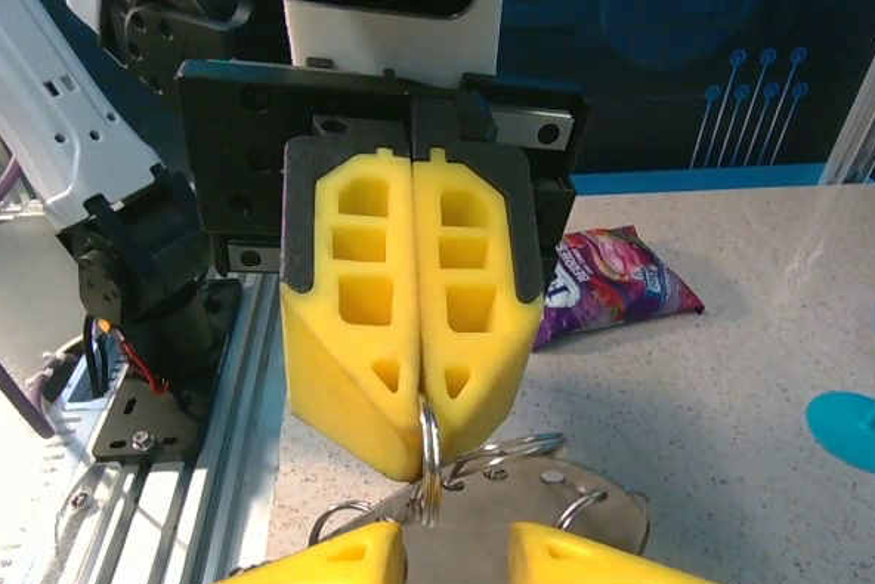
| the purple snack packet left or right of hand | right |
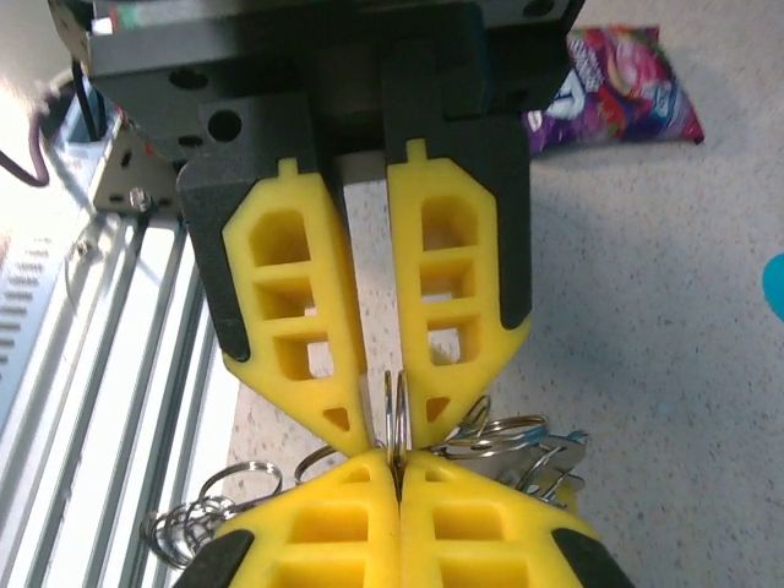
| the purple candy packet left or right of hand | right |
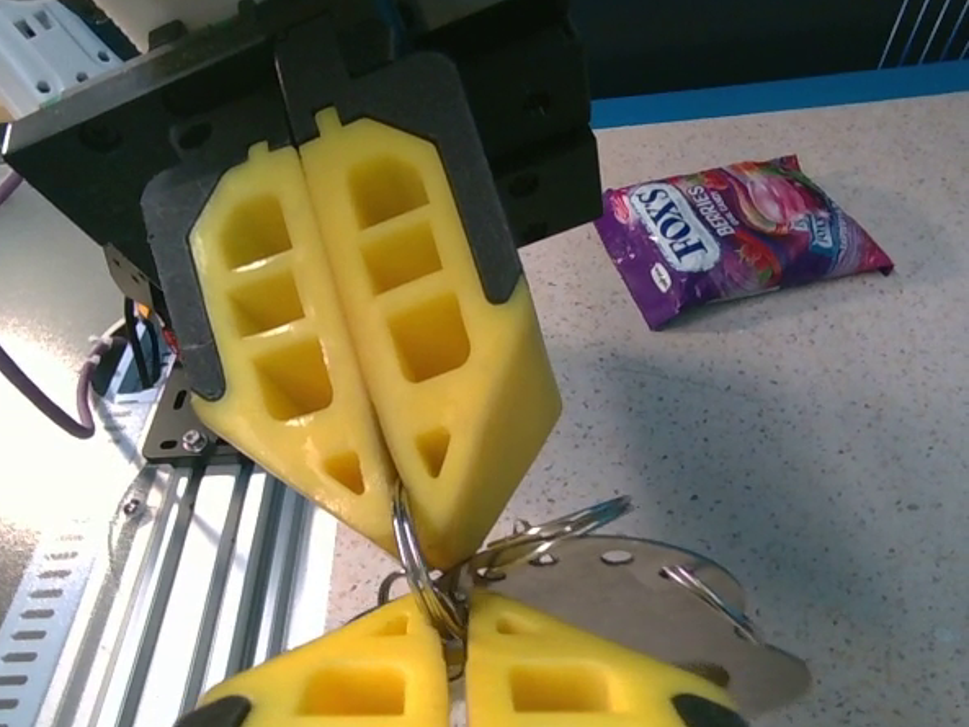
| the purple candy packet left or right of hand | right |
